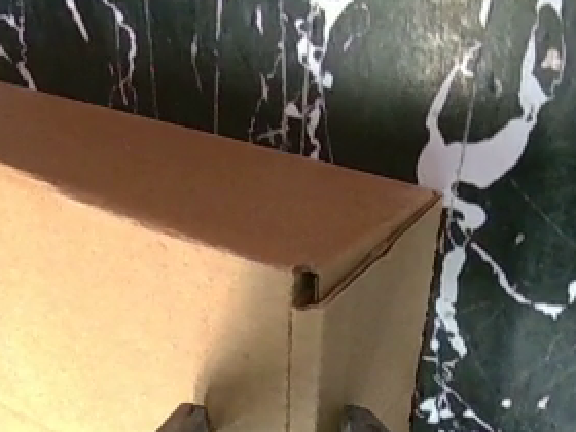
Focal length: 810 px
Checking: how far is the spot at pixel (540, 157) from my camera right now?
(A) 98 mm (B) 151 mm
B
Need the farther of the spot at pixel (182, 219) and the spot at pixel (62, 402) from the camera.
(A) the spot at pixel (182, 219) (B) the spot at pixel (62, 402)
B
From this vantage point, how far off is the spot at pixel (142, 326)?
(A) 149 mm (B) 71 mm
A
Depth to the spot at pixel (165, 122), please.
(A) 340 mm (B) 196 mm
B
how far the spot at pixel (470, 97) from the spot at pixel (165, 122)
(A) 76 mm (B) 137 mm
A
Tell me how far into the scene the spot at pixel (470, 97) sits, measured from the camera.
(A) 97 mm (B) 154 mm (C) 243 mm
B
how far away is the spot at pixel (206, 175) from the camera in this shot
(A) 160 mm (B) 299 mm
A
